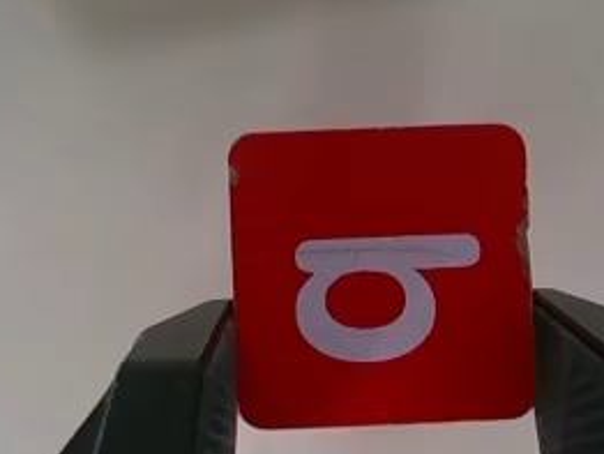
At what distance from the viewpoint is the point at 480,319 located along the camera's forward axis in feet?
0.31

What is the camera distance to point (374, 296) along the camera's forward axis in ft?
0.31

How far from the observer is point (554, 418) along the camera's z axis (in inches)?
3.53

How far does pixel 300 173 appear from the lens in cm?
9.9

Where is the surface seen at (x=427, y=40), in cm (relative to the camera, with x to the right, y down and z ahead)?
(2.1, -3.1, 14.9)

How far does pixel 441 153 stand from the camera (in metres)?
0.10

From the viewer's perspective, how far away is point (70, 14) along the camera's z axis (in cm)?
15.1

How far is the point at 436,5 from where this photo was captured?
5.87 inches

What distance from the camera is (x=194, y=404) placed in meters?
0.07

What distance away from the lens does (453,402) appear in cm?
9.2
